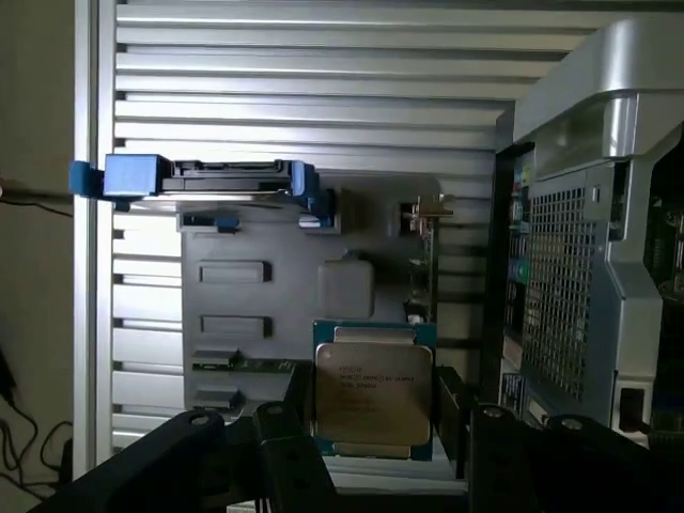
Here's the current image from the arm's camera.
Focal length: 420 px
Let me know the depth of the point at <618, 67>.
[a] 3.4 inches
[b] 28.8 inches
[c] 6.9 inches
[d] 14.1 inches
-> c
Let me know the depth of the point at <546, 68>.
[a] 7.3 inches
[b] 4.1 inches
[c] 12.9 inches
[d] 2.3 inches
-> c
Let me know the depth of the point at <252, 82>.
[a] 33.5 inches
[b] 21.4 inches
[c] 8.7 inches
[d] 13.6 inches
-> d
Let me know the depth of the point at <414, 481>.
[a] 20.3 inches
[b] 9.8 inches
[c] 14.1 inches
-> c
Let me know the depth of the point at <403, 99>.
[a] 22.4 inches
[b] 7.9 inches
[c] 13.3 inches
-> c
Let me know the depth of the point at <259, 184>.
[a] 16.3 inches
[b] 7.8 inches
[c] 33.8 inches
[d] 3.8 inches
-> b
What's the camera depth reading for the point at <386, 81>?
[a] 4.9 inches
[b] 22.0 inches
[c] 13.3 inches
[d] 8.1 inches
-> c
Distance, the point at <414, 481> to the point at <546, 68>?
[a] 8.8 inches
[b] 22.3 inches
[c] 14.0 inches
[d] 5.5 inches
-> c
